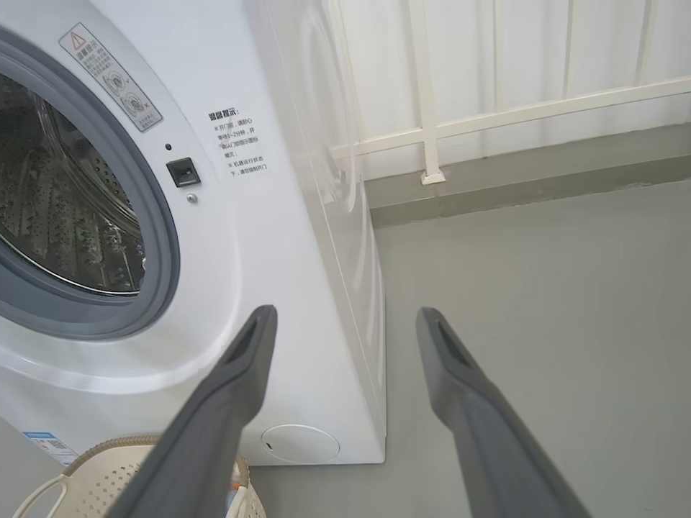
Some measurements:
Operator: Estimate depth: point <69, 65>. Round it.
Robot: Somewhere near 24 centimetres.
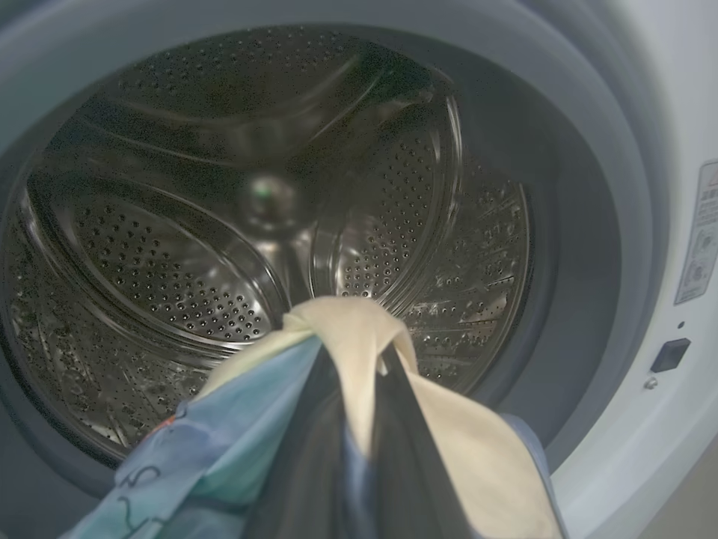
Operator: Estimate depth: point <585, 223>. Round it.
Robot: Somewhere near 17 centimetres.
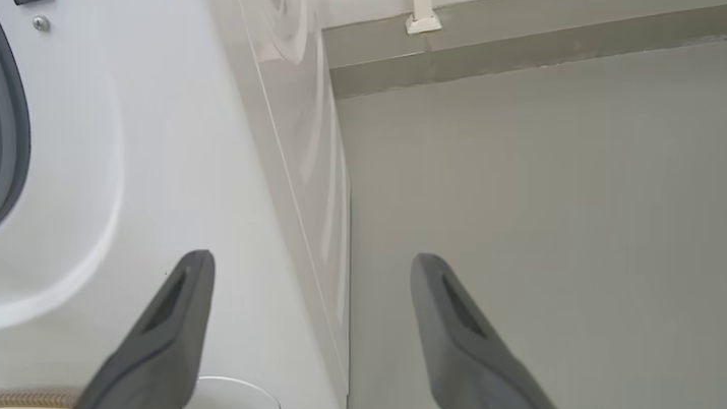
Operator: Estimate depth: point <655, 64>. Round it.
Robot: Somewhere near 87 centimetres.
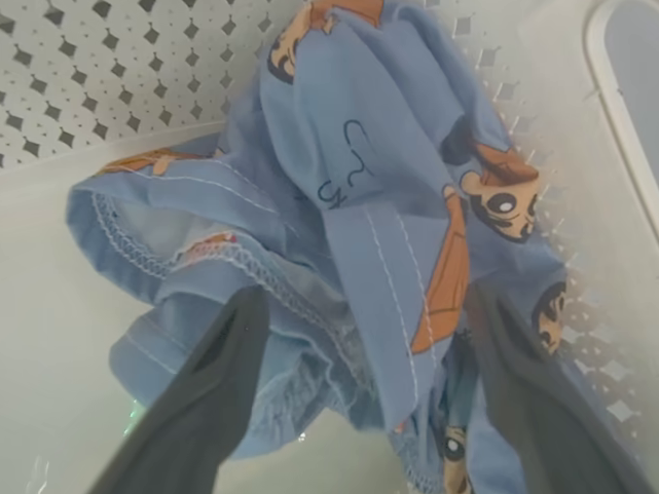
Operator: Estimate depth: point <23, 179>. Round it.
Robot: Somewhere near 20 centimetres.
